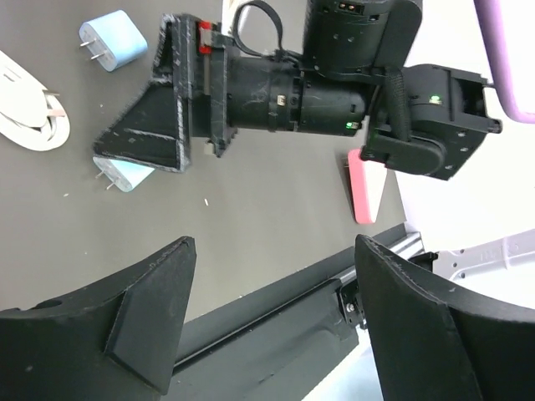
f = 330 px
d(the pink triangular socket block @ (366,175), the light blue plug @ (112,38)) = 44.4cm
